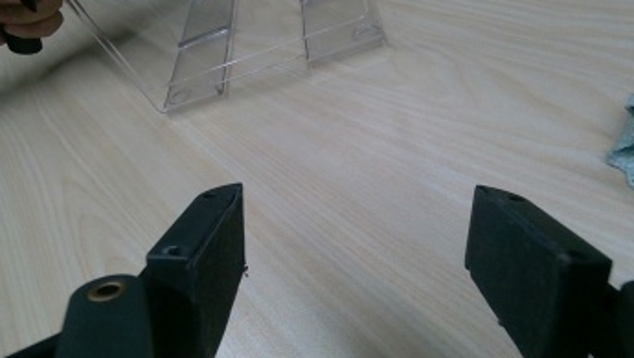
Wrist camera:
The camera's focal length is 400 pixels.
Measure how much further back the spot at 39,101 is relative to the spot at 32,206. In millimetres, please. It's 89 millimetres deeper.
Between the spot at 497,307 and the spot at 45,149, what's closest to the camera? The spot at 497,307, I think.
Estimate how far from the lens the spot at 627,191 is. In millimetres, please. I'd say 135 millimetres.
the camera and the spot at 495,32 more than 500 millimetres apart? no
